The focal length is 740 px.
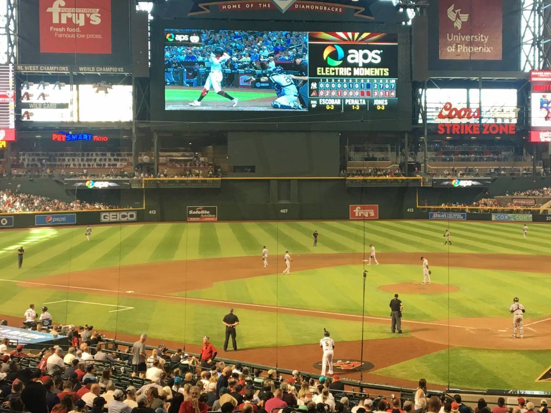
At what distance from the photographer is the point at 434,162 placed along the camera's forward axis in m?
74.5

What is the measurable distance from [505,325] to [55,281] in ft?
71.0

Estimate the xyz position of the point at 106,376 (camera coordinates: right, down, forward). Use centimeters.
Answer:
(-304, 308, 1384)

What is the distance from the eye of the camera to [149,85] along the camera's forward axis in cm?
6874

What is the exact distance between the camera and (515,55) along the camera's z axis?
7369 cm

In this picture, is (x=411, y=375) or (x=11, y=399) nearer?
(x=11, y=399)

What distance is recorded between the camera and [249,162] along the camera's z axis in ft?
222

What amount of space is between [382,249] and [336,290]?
492 inches

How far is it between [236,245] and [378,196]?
21369 mm

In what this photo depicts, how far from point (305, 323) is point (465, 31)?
53.0 meters

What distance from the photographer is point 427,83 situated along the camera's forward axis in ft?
238

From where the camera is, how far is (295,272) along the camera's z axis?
3886 centimetres

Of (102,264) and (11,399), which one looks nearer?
(11,399)

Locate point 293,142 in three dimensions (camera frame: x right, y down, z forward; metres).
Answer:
(1.71, -5.89, 67.92)

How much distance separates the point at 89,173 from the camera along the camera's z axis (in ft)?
229

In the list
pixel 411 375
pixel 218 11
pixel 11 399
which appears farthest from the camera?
pixel 218 11

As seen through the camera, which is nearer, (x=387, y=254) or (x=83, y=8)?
(x=387, y=254)

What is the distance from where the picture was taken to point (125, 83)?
233 feet

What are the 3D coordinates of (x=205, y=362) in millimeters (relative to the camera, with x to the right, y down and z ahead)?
(-1845, 4195, 20290)

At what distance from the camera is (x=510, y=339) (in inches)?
989

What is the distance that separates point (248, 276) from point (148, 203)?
27.6 meters

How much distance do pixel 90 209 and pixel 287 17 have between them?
24.0 meters

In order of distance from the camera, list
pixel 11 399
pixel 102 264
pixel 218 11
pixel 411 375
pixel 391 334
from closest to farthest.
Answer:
pixel 11 399, pixel 411 375, pixel 391 334, pixel 102 264, pixel 218 11
